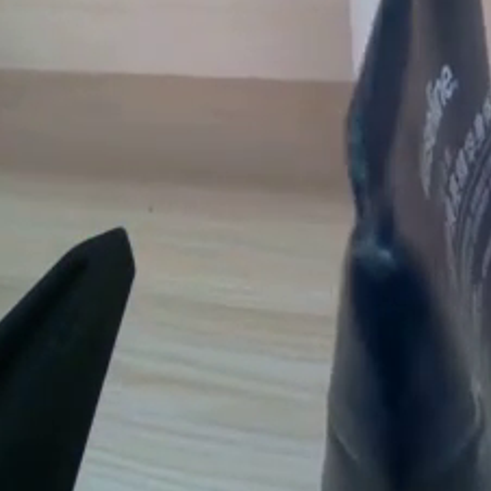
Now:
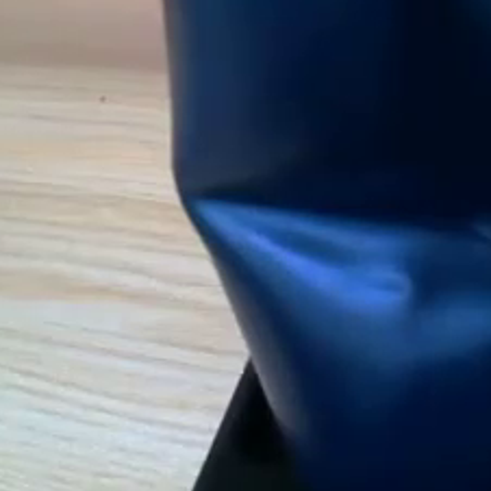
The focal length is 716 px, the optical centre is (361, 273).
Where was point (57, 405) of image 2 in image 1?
[127, 475]
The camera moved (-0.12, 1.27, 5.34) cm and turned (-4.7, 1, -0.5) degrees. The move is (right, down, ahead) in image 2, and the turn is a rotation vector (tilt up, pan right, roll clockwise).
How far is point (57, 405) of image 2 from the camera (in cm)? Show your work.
In image 1: (127, 475)
Lens distortion: small
Without the rotation = (127, 475) rotated by (4.7, -1, 0.5) degrees = (116, 412)
Parallax in x = 116 - 57 = 59 px
Pixels from centre = 116 - 361 = -245 px
Depth = (focal length * move right - pixels from centre * move ahead) / parallax = (716 * (-0.12) - (-245) * 5.34) / 59 = (-85.92 - (-1308.3)) / 59 = 1222.38 / 59 = 20.7 cm
